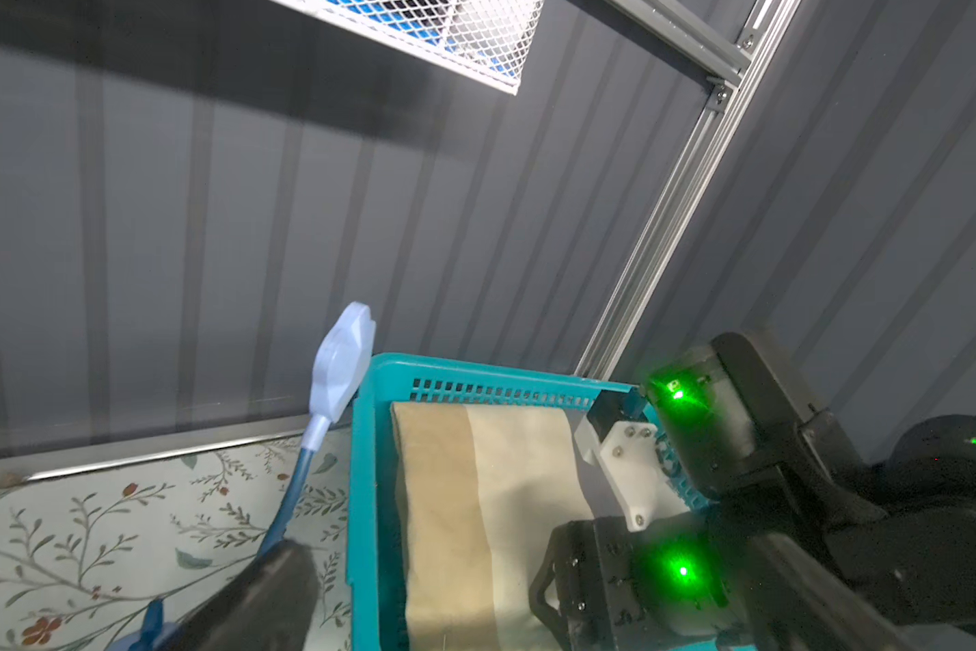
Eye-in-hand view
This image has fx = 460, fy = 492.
<question>How far does the hand have to reach forward to get level with the pillowcase near (471, 528), in inches? Roughly is fine.</question>
<answer>7 inches</answer>
<question>Is the light blue brush near (341, 359) on the gripper's line, within 1 inch? Yes or no?</question>
<answer>no</answer>
<question>What distance along the pointing axis separates the jaws from the light blue brush near (341, 359), in inches? Roughly is fine.</question>
<answer>4 inches</answer>
